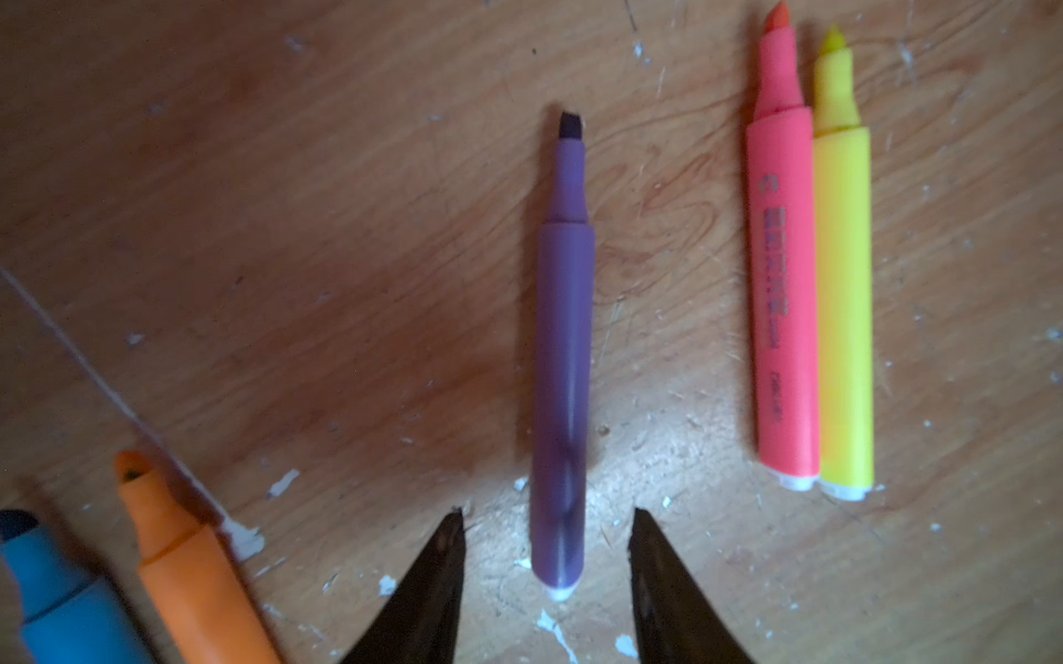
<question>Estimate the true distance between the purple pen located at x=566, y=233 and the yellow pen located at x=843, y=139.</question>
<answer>~7.6 cm</answer>
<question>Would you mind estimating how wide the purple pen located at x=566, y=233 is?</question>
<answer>~1.4 cm</answer>
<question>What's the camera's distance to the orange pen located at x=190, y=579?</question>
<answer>~9.8 cm</answer>
